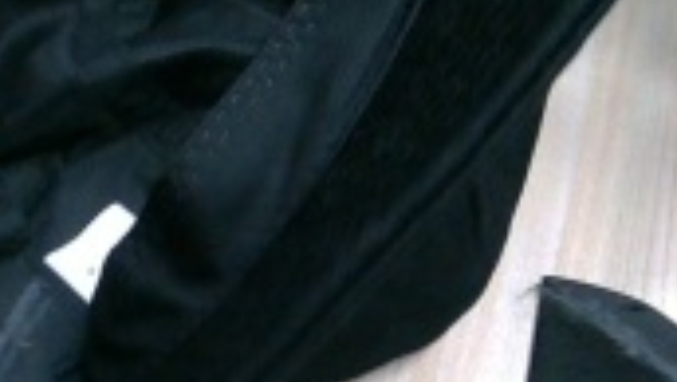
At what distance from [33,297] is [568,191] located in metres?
0.191

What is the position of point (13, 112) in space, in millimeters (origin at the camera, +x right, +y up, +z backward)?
(-91, 22, -233)

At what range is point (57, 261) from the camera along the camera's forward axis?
21.4 cm

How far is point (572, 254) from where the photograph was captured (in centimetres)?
24.1

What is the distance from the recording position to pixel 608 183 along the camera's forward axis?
0.846 feet

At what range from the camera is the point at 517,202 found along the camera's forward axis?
0.817 ft

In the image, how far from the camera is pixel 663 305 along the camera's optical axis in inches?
9.18

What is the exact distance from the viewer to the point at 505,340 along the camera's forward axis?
0.221 metres

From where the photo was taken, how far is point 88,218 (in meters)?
0.223

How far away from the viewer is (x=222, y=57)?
0.247 meters

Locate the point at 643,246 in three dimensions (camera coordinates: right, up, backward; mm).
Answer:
(81, -16, -244)

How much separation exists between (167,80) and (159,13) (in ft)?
0.090

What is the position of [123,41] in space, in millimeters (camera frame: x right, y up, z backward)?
(-64, 44, -253)

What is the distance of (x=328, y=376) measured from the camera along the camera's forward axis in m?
0.207

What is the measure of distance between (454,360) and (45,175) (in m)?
0.121
